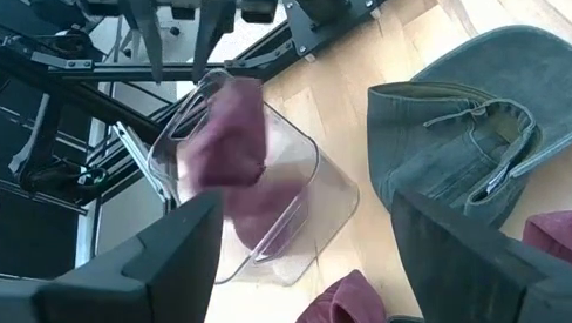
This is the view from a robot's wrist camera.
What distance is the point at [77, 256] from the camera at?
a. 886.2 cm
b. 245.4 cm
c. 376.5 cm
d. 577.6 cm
b
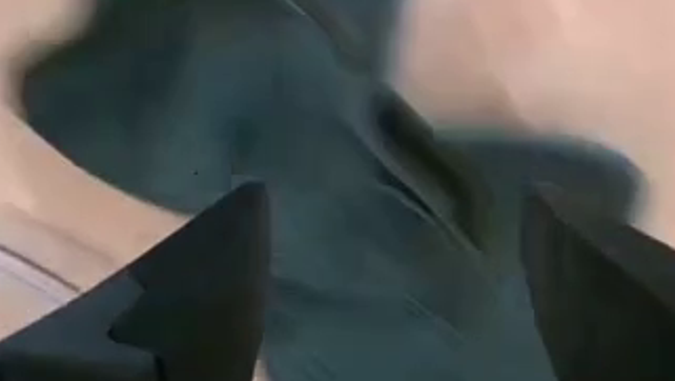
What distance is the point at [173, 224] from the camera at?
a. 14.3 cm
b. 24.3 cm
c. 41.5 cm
c
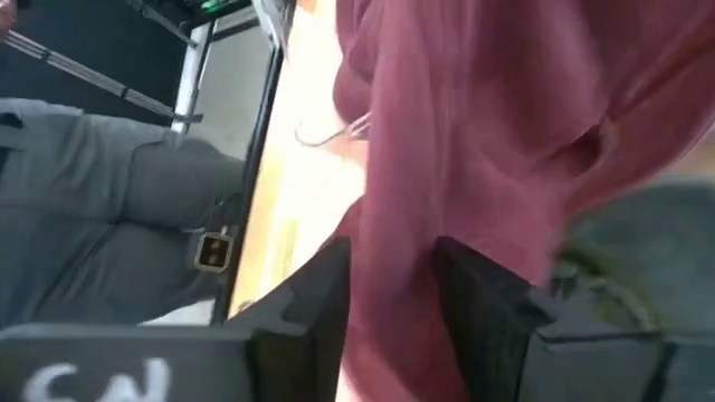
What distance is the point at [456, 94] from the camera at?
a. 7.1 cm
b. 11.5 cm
b
